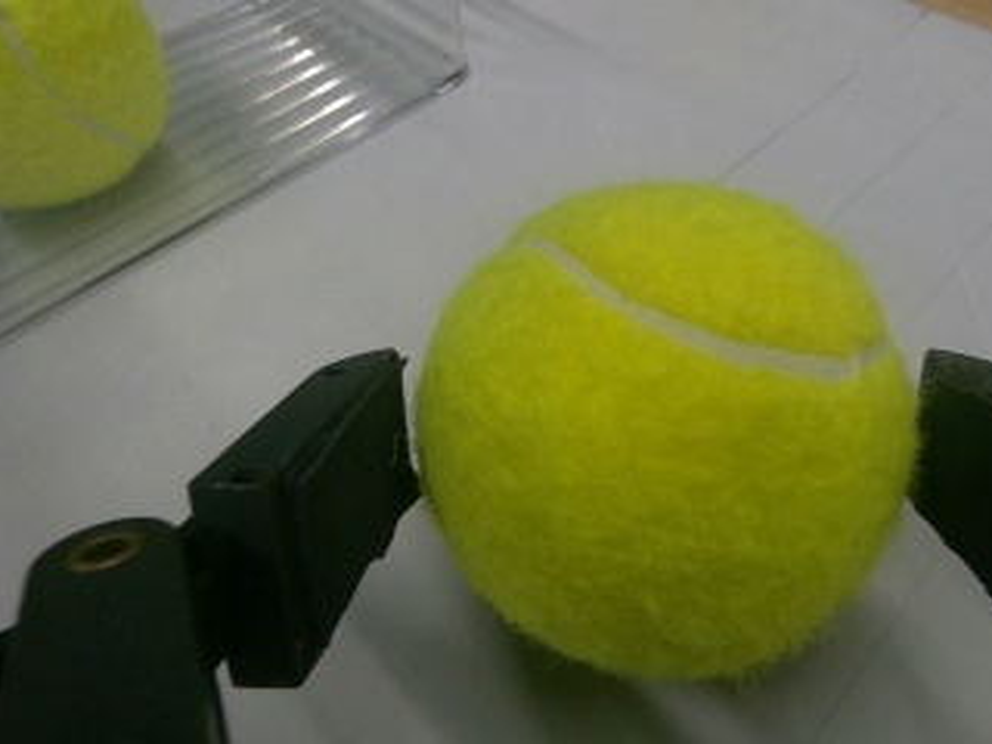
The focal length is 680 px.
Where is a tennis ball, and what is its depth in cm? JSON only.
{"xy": [664, 395], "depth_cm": 6.6}
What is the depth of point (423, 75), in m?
0.200
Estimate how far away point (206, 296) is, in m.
0.154
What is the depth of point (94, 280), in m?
0.156
